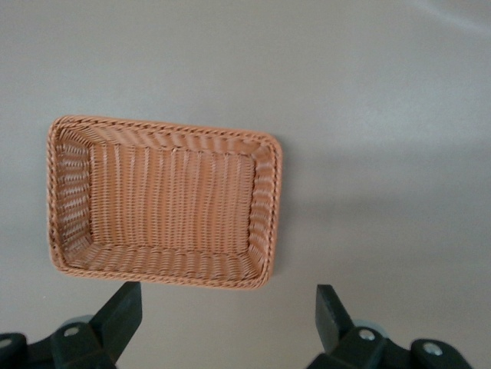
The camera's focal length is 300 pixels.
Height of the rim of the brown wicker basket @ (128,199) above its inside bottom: 6 centimetres
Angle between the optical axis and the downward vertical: 7°
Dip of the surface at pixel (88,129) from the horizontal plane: 66°
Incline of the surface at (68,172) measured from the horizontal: 67°
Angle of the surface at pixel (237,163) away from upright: 89°
